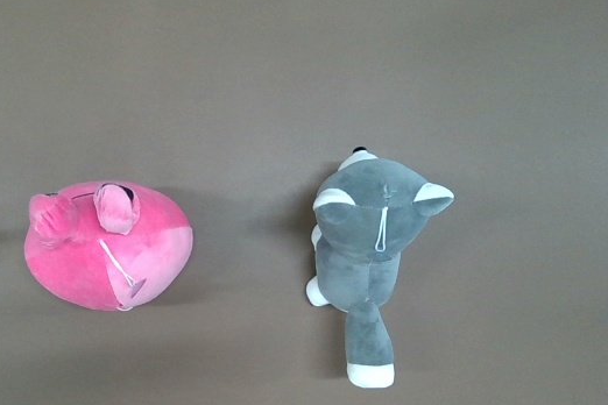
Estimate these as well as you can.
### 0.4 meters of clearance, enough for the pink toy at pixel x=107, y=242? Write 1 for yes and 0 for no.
1

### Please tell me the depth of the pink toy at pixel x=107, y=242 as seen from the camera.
0.456 meters

